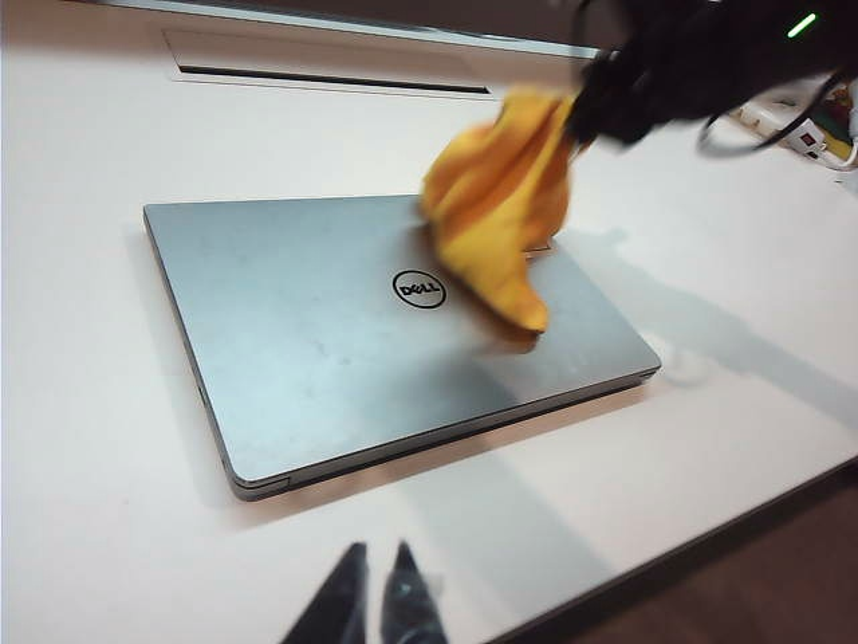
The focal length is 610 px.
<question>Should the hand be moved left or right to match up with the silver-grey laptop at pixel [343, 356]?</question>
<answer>Left</answer>
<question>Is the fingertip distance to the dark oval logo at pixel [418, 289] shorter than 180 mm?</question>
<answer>No</answer>
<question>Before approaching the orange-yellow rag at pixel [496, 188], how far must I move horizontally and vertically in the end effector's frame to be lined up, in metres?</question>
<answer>Right 0.048 m and down 0.055 m</answer>
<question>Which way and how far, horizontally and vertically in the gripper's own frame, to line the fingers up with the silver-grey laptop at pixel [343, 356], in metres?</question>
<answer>Left 0.053 m and down 0.121 m</answer>
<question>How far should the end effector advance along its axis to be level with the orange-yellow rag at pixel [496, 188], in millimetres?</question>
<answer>392 mm</answer>
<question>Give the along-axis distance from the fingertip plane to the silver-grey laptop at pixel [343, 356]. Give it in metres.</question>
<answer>0.255 m</answer>
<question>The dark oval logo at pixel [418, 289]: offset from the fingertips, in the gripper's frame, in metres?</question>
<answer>Left 0.010 m, down 0.113 m and forward 0.335 m</answer>
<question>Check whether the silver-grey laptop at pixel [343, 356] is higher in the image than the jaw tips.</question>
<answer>Yes</answer>
